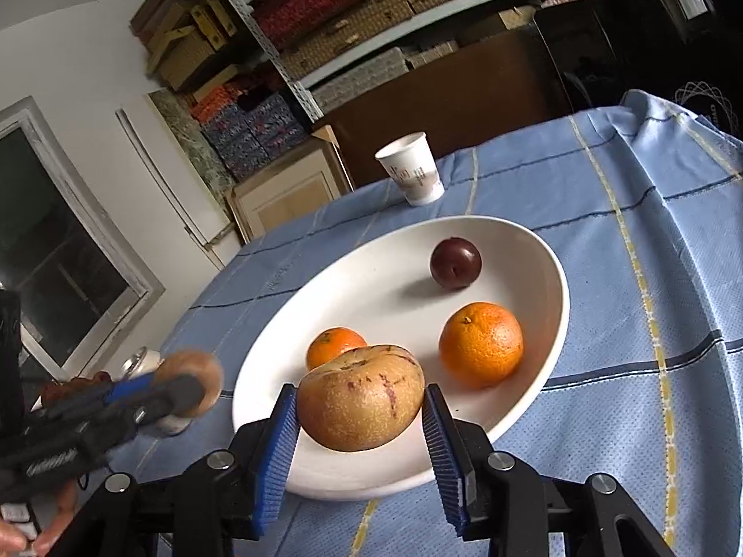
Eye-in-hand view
width of the dark plum @ (x=454, y=261)? Round it.

About 4cm.

How far back from the lens is the speckled tan pear @ (x=360, y=398)? Round it.

11cm or so.

Now find how far the speckled tan pear @ (x=360, y=398) is from the dark plum @ (x=454, y=261). Round it.

Roughly 18cm in a straight line.

